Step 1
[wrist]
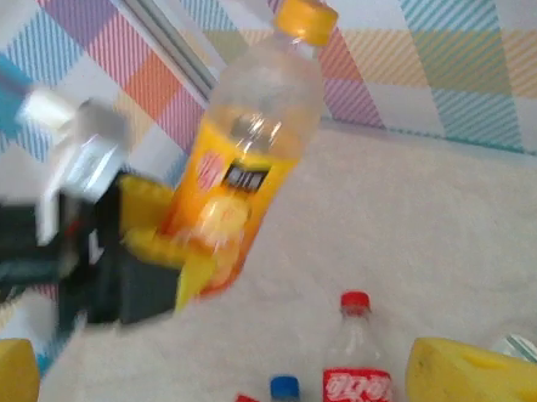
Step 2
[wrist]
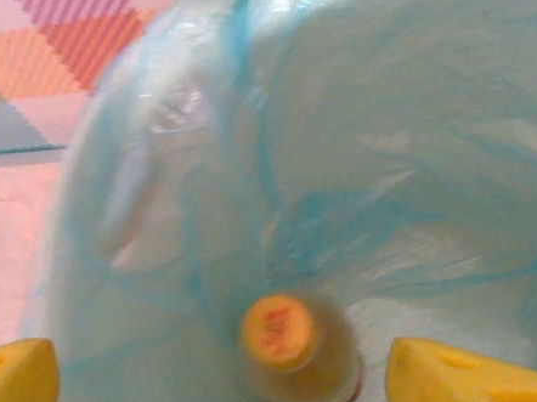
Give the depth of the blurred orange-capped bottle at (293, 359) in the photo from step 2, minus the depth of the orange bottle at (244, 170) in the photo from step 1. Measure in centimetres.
-7.4
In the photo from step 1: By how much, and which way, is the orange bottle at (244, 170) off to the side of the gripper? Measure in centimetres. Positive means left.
-1.5
